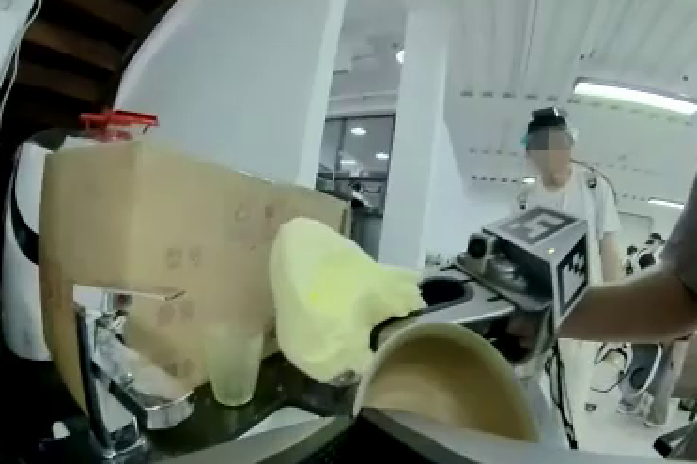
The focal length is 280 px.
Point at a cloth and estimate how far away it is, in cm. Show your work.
Pixel: (331, 292)
Endpoints: (299, 369), (359, 250)
Apparent span = √((359 − 299)² + (369 − 250)²) = 133 px
Physical span ≈ 7.1 cm
Depth = focal length × physical span ÷ apparent span = 280 × 7.1 ÷ 133 = 14.9 cm
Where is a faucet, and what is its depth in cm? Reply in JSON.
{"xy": [151, 399], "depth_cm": 15.7}
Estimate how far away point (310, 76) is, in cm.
81.8
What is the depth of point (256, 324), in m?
0.50
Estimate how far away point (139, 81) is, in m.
1.26
